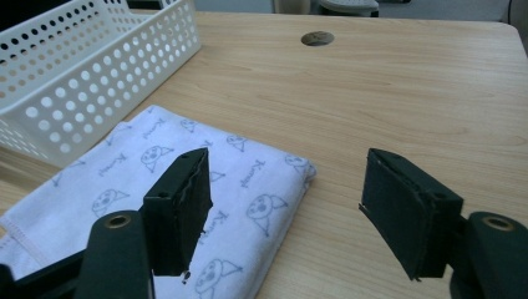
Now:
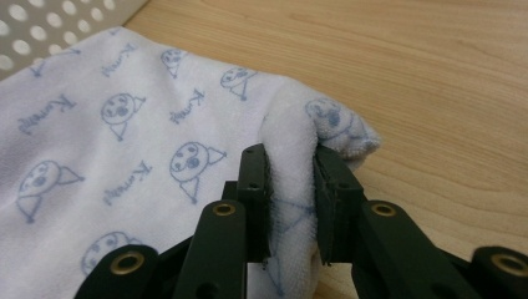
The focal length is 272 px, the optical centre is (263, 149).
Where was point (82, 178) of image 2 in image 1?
[128, 195]
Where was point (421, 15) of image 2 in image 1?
[341, 95]
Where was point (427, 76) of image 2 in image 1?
[340, 131]
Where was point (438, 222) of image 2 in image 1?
[343, 210]
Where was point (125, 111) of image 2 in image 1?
[155, 155]
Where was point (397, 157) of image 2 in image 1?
[322, 177]
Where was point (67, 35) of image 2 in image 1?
[104, 109]
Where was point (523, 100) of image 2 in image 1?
[391, 143]
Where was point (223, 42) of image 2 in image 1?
[213, 113]
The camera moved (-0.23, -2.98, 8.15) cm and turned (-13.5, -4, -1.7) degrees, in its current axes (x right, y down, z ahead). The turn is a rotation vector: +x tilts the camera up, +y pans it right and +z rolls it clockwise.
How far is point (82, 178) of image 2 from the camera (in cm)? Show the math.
Match in image 1: (128, 195)
Lens distortion: small
Without the rotation = (128, 195) rotated by (13.5, 4, 1.7) degrees = (152, 126)
Parallax in x = 152 - 82 = 70 px
Pixels from centre = 152 - 263 = -111 px
Depth = (focal length · move right - pixels from centre · move ahead) / parallax = (272 · (-0.23) - (-111) · 8.15) / 70 = (-62.56 - (-904.65)) / 70 = 842.09 / 70 = 12.0 cm
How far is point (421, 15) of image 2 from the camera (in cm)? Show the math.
Match in image 1: (341, 95)
Lens distortion: small
Without the rotation = (341, 95) rotated by (13.5, 4, 1.7) degrees = (372, 24)
Parallax in x = 372 - 421 = -49 px
Pixels from centre = 372 - 263 = 109 px
Depth = (focal length · move right - pixels from centre · move ahead) / parallax = (272 · (-0.23) - 109 · 8.15) / (-49) = (-62.56 - 888.35) / (-49) = -950.91 / (-49) = 19.4 cm
